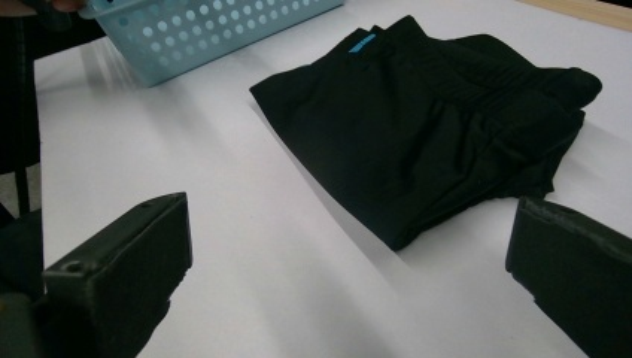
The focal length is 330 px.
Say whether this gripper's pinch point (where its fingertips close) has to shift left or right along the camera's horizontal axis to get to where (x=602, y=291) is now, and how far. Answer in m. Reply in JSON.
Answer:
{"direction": "right", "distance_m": 0.049}

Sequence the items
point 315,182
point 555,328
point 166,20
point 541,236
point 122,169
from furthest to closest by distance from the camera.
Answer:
point 166,20
point 122,169
point 315,182
point 555,328
point 541,236

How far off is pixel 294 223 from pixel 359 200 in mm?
47

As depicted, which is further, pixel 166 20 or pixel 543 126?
pixel 166 20

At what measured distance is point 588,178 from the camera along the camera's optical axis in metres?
0.203

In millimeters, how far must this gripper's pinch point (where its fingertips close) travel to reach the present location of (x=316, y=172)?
111

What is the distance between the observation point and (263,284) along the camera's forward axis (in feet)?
0.609

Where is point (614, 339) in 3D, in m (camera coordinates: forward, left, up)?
(0.064, -0.059, -0.032)

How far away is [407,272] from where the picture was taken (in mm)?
179

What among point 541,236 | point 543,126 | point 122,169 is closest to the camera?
point 541,236

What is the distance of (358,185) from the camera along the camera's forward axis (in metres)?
0.200

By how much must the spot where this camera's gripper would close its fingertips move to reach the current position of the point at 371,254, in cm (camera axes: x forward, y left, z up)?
(7.7, -2.4, -3.7)

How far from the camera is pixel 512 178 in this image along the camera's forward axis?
0.191m

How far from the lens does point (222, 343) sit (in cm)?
16.7

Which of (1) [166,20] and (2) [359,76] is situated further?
(1) [166,20]

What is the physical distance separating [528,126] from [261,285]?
0.176 m

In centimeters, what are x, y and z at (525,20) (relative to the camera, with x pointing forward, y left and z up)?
(33.9, -22.1, 16.7)

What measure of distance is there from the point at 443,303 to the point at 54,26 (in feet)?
1.327

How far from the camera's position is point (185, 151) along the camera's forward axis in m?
0.273

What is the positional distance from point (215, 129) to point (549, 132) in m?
0.245

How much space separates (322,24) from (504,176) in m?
0.295

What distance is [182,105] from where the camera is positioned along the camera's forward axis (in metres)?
0.320

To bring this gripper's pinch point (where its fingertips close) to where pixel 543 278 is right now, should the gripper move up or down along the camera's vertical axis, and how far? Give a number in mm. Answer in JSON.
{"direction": "down", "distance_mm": 17}

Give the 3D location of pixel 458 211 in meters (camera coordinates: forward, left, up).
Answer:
(0.197, -0.087, -0.020)

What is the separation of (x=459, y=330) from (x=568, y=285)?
0.100 m

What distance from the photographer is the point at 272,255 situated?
0.197m
